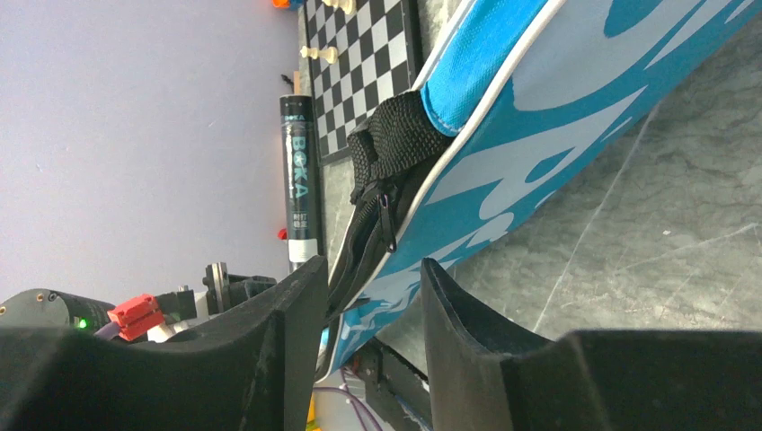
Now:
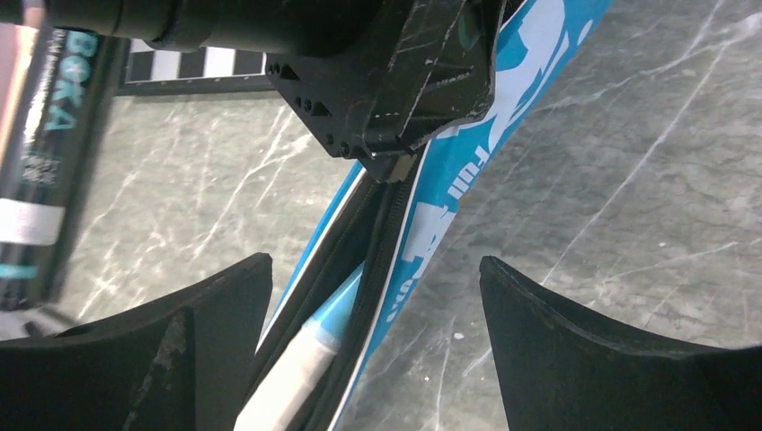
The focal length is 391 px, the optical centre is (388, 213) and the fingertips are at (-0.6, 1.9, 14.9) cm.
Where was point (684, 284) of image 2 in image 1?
[695, 275]
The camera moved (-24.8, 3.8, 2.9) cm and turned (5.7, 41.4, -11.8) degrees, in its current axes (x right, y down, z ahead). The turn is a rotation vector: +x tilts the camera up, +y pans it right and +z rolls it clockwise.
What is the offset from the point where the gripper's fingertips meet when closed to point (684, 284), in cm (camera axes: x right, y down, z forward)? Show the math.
Same point in image 1: (695, 275)
Lens distortion: small
With the camera's turn undone = (695, 275) rotated by (-5.7, -41.4, 11.8) degrees = (351, 324)
Parallax in x = 351 - 684 = -333 px
Pixels from centre = 351 - 388 = -37 px
Depth = (focal length × move right - pixels from centre × move ahead) / parallax = (391 × (-24.8) - (-37) × 2.9) / (-333) = (-9696.8 - (-107.3)) / (-333) = -9589.5 / (-333) = 28.8 cm
Right of the camera ≈ 22.1 cm
Down from the camera ≈ 5.3 cm
From the fingertips = (right, down, depth) - fingertips = (22.1, 5.3, 28.8) - (-0.6, 1.9, 14.9) = (22.7, 3.4, 13.9) cm
Would the fingertips close on that exact spot? no
